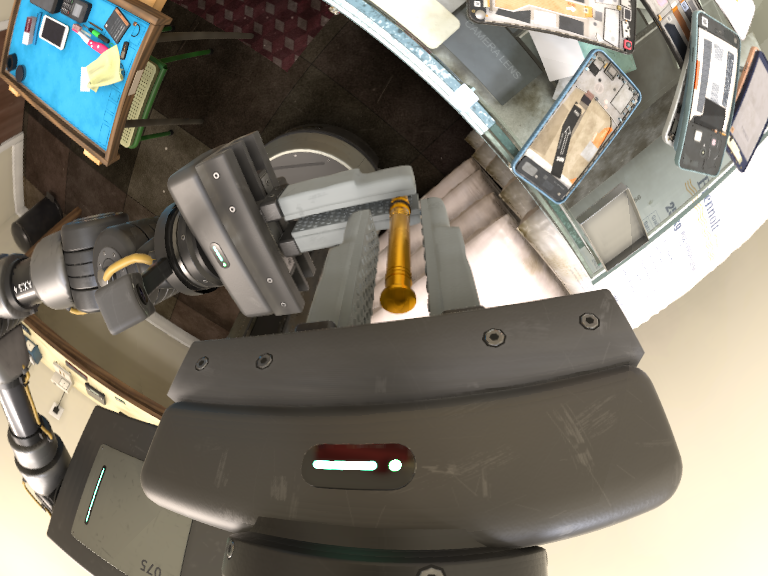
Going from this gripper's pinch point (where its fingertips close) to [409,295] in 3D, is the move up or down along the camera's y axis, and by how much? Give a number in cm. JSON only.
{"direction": "down", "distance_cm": 3.4}

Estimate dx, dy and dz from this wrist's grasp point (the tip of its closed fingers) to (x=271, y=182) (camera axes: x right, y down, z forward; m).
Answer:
(-0.077, -0.034, 0.031)

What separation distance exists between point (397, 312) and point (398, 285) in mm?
11

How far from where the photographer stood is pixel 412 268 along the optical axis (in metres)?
0.992

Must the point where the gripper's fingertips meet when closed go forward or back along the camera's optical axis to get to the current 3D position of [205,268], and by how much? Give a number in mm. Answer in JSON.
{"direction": "forward", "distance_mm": 24}

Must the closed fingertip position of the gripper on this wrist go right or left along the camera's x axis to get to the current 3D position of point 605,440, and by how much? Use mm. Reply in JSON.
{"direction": "right", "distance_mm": 27}

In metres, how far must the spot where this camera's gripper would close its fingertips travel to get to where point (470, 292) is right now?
0.072

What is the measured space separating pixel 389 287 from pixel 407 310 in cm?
1.1

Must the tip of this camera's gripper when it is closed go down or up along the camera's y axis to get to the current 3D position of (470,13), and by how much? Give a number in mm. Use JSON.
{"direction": "up", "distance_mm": 180}

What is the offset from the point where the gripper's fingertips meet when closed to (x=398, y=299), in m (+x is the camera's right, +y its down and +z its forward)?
(-0.002, 0.035, -0.044)

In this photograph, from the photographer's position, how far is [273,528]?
0.119 ft

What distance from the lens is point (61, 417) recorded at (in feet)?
3.435

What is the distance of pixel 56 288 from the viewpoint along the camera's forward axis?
0.179m

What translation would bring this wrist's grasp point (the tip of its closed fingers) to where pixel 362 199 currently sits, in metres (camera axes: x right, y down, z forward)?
(-0.018, -0.015, 0.013)

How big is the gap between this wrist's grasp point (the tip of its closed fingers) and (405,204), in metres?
0.011

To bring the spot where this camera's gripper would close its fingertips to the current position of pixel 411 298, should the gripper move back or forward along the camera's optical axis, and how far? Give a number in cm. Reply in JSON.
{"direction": "back", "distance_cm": 4.5}

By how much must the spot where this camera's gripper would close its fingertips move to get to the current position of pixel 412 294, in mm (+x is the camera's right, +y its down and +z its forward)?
(2, 34, -45)

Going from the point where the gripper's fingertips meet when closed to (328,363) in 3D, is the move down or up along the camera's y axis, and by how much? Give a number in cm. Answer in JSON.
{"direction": "down", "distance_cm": 4.7}

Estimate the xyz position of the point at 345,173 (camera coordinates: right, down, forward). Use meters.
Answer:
(-0.021, -0.063, 0.167)

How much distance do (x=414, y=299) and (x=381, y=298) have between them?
11 mm
